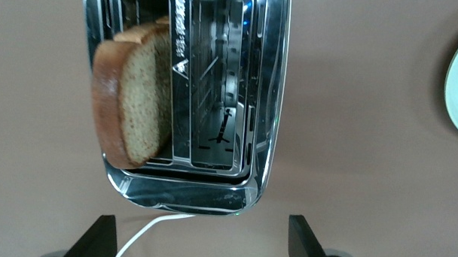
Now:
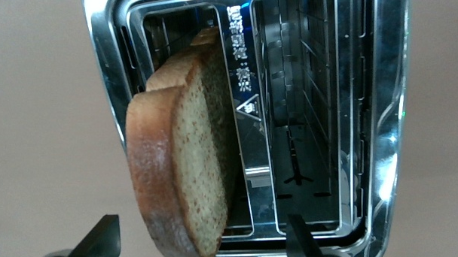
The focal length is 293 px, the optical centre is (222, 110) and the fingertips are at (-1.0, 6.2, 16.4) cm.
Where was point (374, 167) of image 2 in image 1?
[257, 126]
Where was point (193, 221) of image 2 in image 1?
[126, 130]
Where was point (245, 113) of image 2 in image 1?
[178, 71]
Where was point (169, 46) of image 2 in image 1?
[139, 19]
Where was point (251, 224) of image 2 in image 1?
[172, 157]
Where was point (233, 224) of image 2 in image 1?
[159, 157]
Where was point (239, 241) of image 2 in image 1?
[162, 169]
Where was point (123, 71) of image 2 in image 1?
[102, 28]
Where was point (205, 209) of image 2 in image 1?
[138, 130]
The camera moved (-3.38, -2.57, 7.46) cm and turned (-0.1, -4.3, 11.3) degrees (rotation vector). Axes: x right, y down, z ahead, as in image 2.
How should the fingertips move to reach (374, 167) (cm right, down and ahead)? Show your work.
Same point in image 1: (257, 126)
Lens distortion: small
Corrected for the turn = (257, 126) rotated by (0.1, 4.3, -11.3) degrees = (282, 116)
Shift in x = 282 - 374 = -92 px
Pixels from centre = 282 - 222 = 60 px
Depth = (focal length * move right - pixels from centre * move ahead) / shift = (293 * (-3.38) - 60 * 7.46) / (-92) = (-990.34 - 447.6) / (-92) = -1437.94 / (-92) = 15.6 cm
Right of the camera = (x - centre x) * depth / focal length = (374 - 222) * 15.6 / 293 = 8.1 cm
Down from the camera = (y - centre y) * depth / focal length = (167 - 110) * 15.6 / 293 = 3.0 cm
Offset = (right, down, depth) - fingertips = (8.1, 3.0, 15.6) - (-1.0, 6.2, 16.4) = (9.1, -3.2, -0.8) cm
Would the fingertips close on that exact spot? no
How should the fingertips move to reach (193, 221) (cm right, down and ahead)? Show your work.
Same point in image 1: (126, 130)
Lens distortion: small
Corrected for the turn = (126, 130) rotated by (0.1, 4.3, -11.3) degrees = (155, 145)
Shift in y = 145 - 221 = -76 px
Pixels from centre = 145 - 110 = 35 px
Depth = (focal length * move down - pixels from centre * move ahead) / shift = (293 * (-2.57) - 35 * 7.46) / (-76) = (-753.01 - 261.1) / (-76) = -1014.11 / (-76) = 13.3 cm
Right of the camera = (x - centre x) * depth / focal length = (193 - 222) * 13.3 / 293 = -1.3 cm
Down from the camera = (y - centre y) * depth / focal length = (221 - 110) * 13.3 / 293 = 5.0 cm
Offset = (right, down, depth) - fingertips = (-1.3, 5.0, 13.3) - (-1.0, 6.2, 16.4) = (-0.3, -1.2, -3.1) cm
Would the fingertips close on that exact spot? maybe
